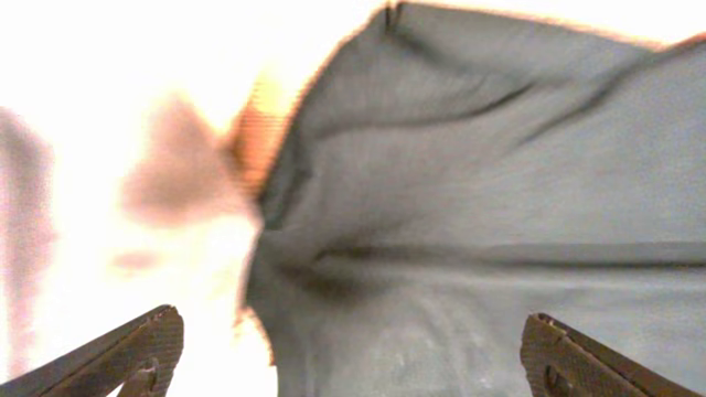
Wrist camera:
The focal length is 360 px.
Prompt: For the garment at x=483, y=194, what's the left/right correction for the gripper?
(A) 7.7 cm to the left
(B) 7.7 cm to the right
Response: (B) 7.7 cm to the right

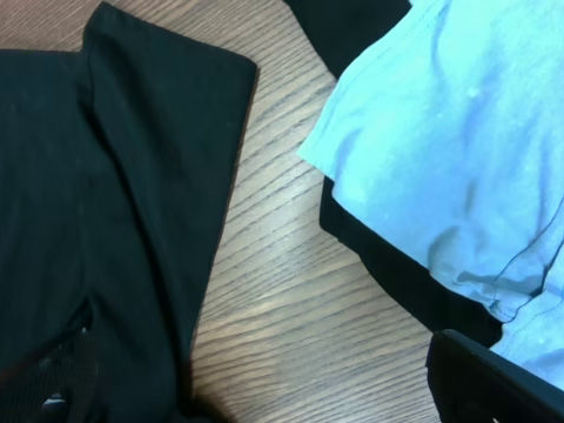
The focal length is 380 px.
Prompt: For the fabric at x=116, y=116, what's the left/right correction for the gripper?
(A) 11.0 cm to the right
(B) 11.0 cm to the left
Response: (B) 11.0 cm to the left

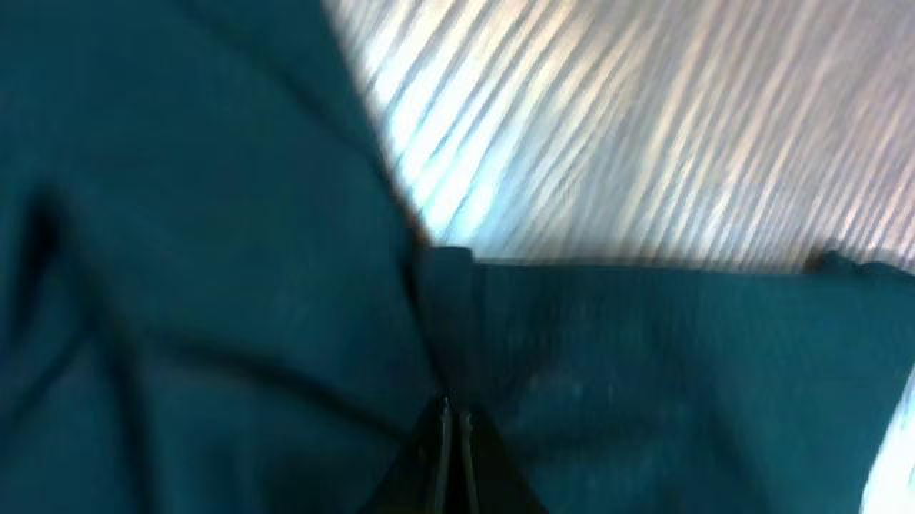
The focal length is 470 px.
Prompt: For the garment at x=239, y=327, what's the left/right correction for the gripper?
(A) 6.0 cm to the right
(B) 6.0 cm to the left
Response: (B) 6.0 cm to the left

